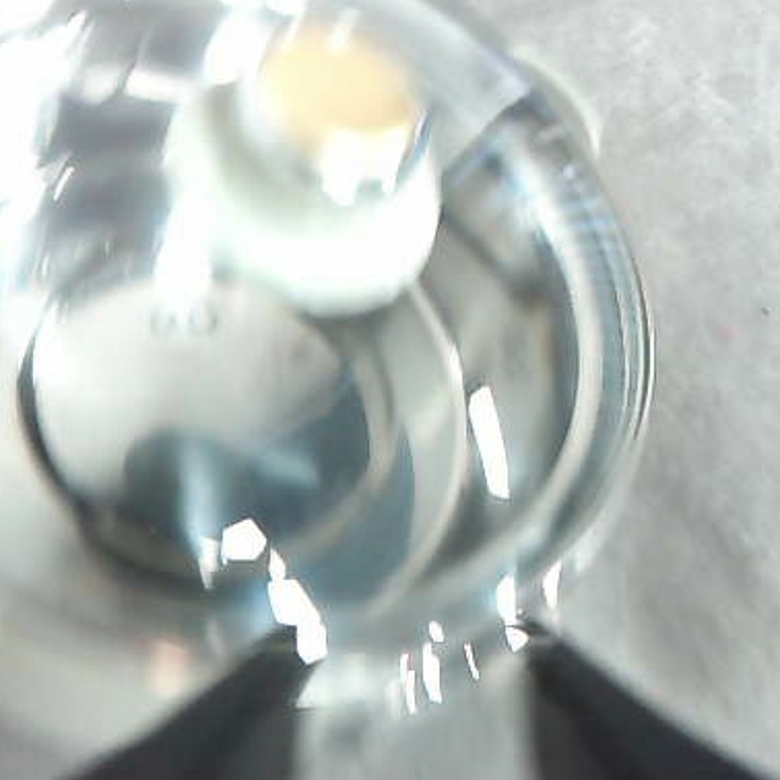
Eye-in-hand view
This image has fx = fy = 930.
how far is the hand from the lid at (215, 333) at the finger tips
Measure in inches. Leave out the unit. 9.7
